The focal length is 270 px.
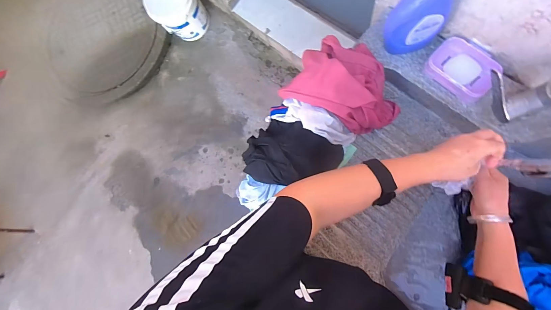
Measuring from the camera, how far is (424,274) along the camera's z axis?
2.092 ft

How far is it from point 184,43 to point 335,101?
1406 millimetres

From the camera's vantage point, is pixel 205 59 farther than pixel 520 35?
Yes

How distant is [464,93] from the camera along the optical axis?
1.691 feet

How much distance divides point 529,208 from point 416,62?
0.411m

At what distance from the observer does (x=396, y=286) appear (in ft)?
2.115

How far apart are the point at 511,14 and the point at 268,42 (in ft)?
4.064

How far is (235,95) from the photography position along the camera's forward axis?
156.5cm

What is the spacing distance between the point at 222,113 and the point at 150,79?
51.9 cm

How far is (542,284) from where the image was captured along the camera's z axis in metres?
0.498

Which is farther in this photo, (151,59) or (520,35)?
(151,59)

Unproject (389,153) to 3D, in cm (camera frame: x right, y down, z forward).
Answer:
(26.3, -0.3, 60.4)

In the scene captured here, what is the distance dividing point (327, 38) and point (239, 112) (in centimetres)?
106.5

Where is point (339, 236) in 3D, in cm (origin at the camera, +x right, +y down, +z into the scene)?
(13.6, 17.2, 55.9)

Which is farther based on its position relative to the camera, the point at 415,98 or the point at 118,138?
the point at 118,138

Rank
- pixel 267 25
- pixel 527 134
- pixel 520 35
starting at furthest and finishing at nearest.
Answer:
pixel 267 25
pixel 527 134
pixel 520 35

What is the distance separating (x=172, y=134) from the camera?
1.618 m

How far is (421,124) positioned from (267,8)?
1081 millimetres

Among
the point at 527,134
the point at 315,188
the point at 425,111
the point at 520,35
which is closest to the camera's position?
the point at 315,188

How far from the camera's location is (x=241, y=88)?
155.5cm

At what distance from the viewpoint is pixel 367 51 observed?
53.9 cm

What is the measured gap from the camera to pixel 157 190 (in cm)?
160.7

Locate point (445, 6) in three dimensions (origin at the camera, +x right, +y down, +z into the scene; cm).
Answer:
(29.5, -25.8, 44.3)
